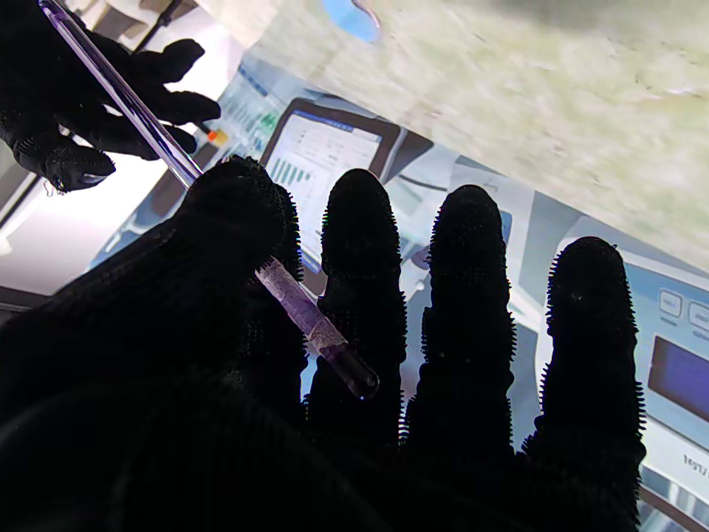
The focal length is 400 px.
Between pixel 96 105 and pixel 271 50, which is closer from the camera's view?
pixel 96 105

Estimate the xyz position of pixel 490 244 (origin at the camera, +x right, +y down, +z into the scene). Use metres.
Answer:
(0.038, -0.006, 0.113)

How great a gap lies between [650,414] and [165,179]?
1239 mm

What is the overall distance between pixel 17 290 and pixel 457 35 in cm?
406.3

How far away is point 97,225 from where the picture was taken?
3.181 meters

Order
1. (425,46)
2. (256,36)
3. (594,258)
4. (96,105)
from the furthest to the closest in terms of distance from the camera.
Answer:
(256,36) → (425,46) → (96,105) → (594,258)

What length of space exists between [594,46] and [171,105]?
28.0 cm

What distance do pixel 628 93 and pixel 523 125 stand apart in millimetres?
148

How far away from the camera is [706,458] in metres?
0.430

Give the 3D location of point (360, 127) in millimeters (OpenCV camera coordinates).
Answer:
(14, -304, 886)

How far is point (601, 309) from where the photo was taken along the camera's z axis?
10.5cm

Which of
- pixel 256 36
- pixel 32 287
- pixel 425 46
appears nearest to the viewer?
pixel 425 46

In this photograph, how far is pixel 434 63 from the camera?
420 mm

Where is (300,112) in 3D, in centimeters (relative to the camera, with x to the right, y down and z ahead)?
(-13.7, -38.6, 101.6)

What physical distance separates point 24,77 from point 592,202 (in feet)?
1.748

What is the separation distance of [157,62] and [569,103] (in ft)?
1.030

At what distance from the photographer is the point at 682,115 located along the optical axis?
0.260 m

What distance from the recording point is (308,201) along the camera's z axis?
892 mm

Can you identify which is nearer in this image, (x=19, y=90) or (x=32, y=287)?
(x=19, y=90)

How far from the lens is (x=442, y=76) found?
0.435 metres

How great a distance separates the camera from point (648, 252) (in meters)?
0.535

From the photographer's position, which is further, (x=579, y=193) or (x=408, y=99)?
(x=408, y=99)

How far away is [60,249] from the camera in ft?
10.422
